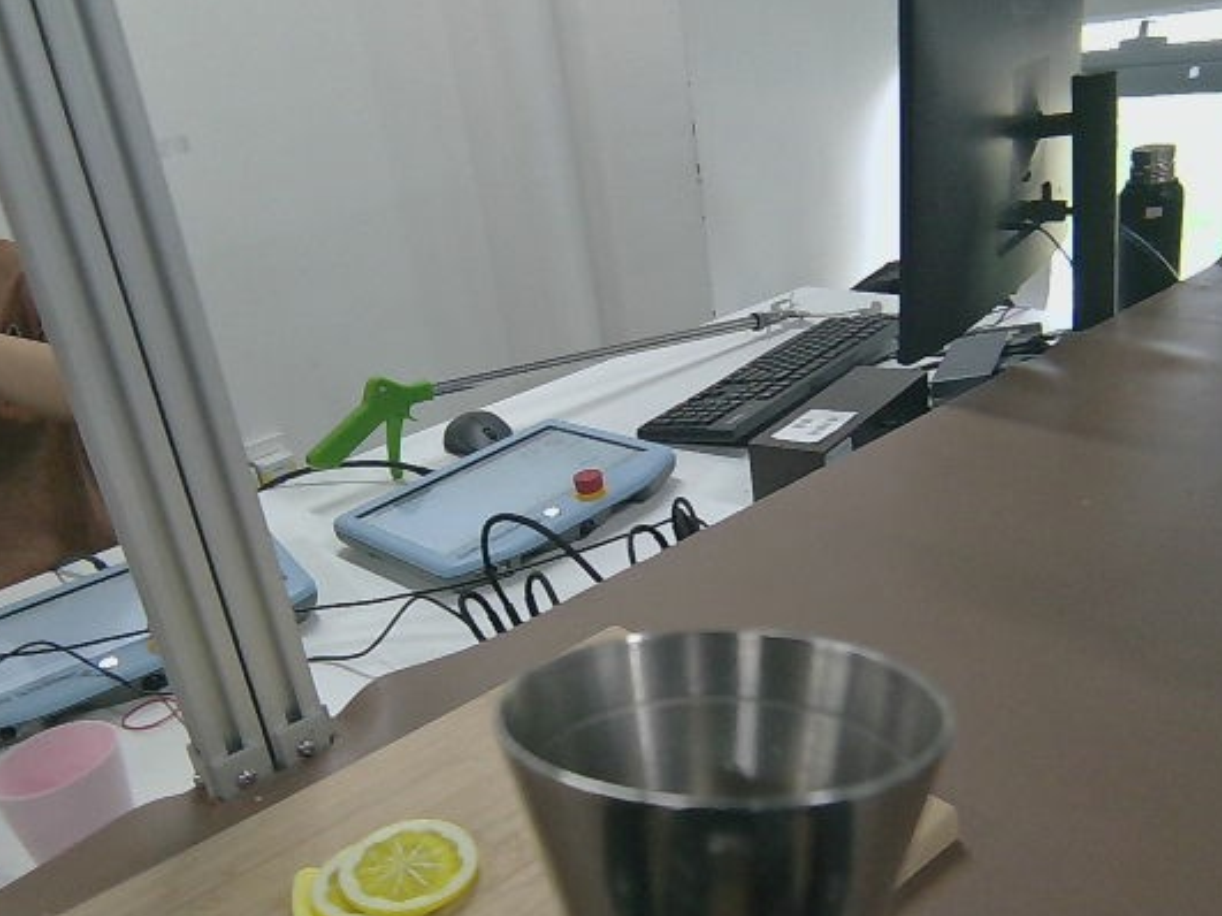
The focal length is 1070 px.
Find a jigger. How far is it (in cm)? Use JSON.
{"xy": [721, 781], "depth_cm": 17.2}
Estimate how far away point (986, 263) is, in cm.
101.8
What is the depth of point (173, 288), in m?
0.472
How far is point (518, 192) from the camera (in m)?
2.699
